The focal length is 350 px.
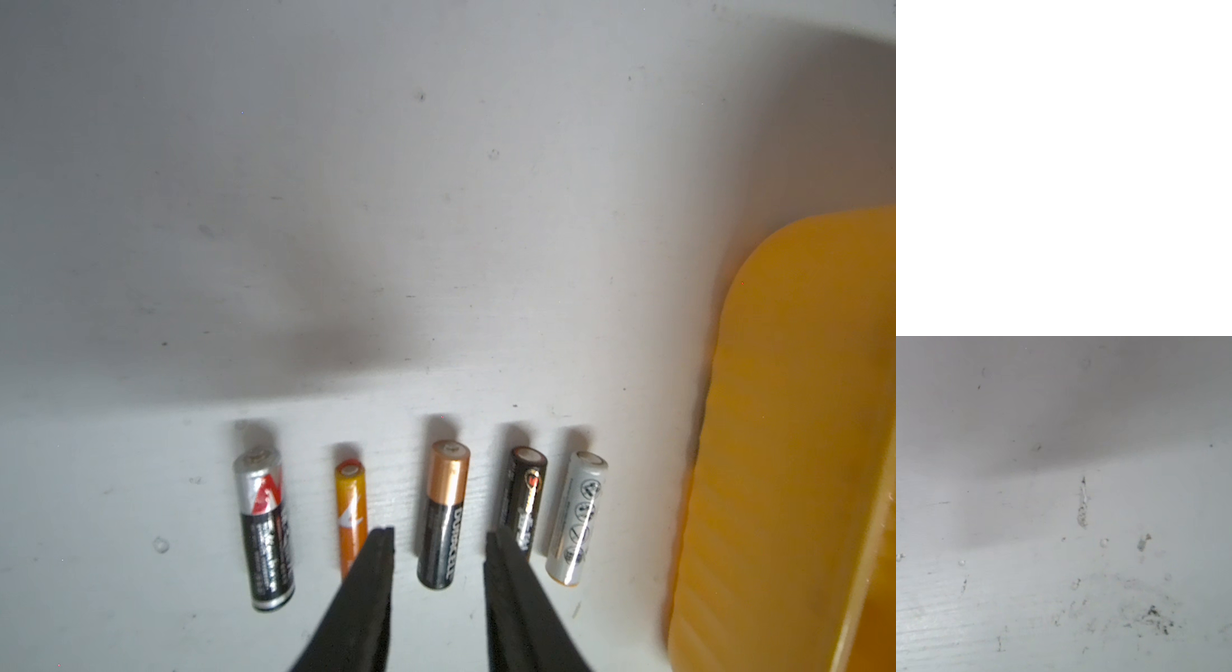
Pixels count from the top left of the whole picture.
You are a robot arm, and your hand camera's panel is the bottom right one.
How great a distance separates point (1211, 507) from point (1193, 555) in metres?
0.021

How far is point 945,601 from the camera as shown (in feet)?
0.498

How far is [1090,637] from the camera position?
178mm

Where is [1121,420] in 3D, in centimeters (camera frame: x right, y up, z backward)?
(2.1, 3.2, -15.6)

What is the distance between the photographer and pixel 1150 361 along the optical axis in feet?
0.505

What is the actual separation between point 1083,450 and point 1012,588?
6.4cm

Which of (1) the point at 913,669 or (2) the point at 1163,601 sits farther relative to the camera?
(2) the point at 1163,601

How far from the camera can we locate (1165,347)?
0.507 ft

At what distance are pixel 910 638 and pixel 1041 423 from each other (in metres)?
0.107

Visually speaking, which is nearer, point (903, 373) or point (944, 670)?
point (903, 373)

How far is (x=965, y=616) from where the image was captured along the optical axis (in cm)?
15.6

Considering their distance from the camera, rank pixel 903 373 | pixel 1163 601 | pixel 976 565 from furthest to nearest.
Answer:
pixel 1163 601 > pixel 976 565 > pixel 903 373

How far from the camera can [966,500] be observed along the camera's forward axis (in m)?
0.144

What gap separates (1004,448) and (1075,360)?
42 millimetres

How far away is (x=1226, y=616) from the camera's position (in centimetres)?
19.6

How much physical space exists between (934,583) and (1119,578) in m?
0.084

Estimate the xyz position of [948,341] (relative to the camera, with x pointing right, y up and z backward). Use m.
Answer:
(-0.044, 0.058, -0.128)

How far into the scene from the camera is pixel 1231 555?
18.7 centimetres

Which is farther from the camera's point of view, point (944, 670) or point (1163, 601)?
point (1163, 601)

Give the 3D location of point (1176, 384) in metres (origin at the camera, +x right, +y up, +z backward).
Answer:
(0.041, 0.044, -0.160)

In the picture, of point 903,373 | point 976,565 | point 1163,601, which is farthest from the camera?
point 1163,601

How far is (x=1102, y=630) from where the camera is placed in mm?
179

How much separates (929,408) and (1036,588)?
0.087m
